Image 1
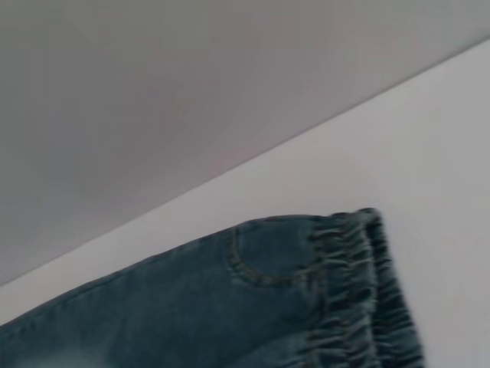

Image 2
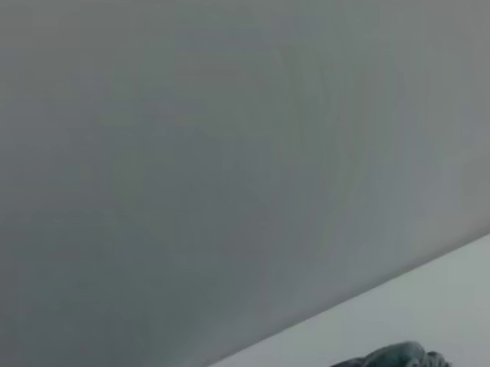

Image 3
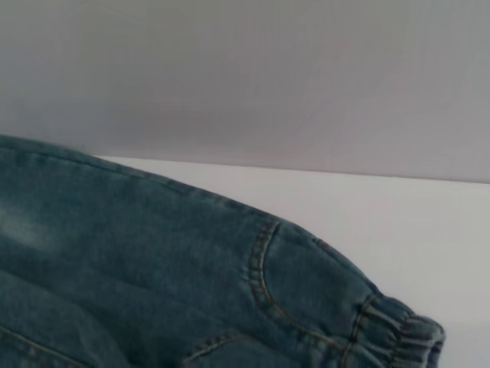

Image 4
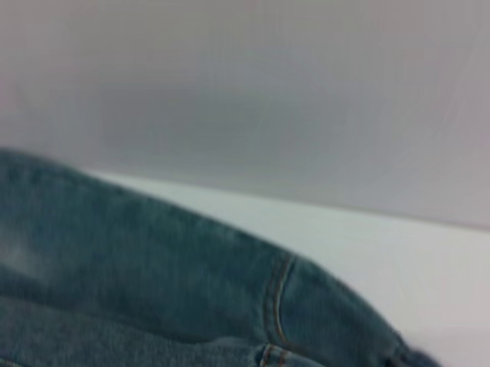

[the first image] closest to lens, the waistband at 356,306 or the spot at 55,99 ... waistband at 356,306
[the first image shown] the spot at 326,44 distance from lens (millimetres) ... 417
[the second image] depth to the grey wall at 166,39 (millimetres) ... 275
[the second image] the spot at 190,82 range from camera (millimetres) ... 289
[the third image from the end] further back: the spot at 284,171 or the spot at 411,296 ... spot at 411,296
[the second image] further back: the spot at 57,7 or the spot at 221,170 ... spot at 221,170
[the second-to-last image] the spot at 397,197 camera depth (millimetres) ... 415
